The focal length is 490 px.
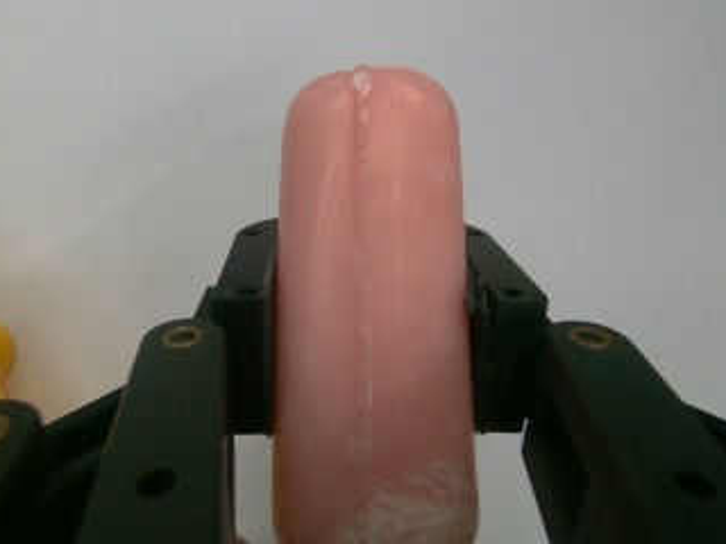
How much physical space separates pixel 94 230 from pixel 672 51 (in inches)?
11.69

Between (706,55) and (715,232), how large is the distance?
101 millimetres

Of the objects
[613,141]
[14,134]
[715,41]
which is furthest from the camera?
[715,41]

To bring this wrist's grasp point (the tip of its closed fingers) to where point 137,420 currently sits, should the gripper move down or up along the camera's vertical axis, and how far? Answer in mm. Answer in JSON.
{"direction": "down", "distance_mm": 23}

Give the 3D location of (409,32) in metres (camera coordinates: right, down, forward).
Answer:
(0.023, -0.123, 0.254)

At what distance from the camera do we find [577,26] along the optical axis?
0.867 feet

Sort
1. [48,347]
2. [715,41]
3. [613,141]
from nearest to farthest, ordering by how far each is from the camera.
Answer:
1. [48,347]
2. [613,141]
3. [715,41]

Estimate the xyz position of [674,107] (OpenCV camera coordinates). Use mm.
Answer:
(153, -81, 253)

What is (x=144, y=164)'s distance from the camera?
8.40 inches

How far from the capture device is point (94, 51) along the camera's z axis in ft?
0.757

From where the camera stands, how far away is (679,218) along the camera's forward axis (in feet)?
0.764

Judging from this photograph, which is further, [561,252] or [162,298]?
[561,252]

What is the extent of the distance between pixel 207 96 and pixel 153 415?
0.204m

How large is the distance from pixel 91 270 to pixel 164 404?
0.528 feet

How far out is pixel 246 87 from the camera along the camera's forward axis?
23.3cm

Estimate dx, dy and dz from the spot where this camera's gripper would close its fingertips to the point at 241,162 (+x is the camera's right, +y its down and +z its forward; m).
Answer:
(-0.052, -0.045, 0.112)

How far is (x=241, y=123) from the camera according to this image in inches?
8.90

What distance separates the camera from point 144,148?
0.709 ft

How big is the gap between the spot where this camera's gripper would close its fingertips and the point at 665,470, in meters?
0.069

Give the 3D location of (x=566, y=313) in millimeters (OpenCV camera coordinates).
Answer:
(84, 18, 212)

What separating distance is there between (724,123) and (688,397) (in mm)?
140

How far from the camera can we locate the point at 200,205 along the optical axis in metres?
0.210

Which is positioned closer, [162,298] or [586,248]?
[162,298]

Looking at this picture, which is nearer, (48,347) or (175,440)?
(175,440)

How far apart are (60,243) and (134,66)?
0.312 ft

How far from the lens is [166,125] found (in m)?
0.221

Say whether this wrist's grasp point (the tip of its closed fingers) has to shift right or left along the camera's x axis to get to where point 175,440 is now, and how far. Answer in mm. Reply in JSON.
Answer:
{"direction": "left", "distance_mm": 18}
